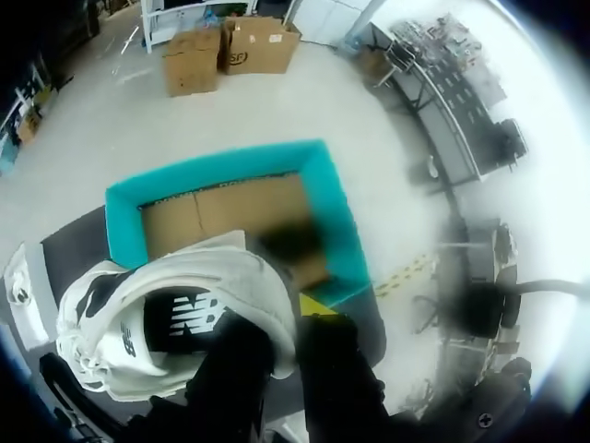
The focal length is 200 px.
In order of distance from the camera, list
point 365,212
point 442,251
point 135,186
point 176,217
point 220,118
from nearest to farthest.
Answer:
point 135,186 < point 176,217 < point 220,118 < point 365,212 < point 442,251

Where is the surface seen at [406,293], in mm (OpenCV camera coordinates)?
(1078, 646, 1478)

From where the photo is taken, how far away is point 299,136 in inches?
56.14

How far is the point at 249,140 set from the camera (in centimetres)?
130.1

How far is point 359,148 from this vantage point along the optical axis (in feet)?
5.239

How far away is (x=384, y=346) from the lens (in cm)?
48.5

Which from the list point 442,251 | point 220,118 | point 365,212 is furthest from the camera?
point 442,251

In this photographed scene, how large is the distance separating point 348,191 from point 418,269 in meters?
1.106

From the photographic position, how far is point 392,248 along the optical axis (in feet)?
4.996

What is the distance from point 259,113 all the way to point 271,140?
28.9 cm

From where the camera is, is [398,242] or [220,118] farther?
[398,242]

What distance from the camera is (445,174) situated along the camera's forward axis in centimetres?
186.5

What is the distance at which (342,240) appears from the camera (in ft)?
1.221

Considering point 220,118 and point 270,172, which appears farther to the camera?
point 220,118

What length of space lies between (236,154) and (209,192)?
5.95 inches

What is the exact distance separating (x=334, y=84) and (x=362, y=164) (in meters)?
1.017

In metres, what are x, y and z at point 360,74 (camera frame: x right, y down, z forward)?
(0.954, -1.986, 1.893)

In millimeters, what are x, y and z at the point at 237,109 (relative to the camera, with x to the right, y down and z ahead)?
(-410, -907, 1317)

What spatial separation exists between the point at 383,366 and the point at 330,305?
1.744m

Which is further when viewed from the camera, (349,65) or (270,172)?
(349,65)

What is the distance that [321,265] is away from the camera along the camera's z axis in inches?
17.99

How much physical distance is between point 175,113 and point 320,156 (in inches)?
56.73

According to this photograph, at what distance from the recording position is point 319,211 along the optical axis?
17.06 inches
